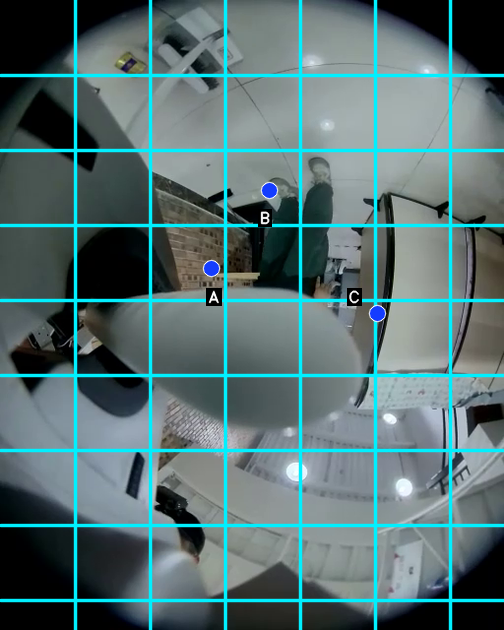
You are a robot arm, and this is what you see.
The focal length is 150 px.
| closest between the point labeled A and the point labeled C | the point labeled C |
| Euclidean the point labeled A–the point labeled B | 83.3 cm |
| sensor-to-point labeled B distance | 95.9 cm |
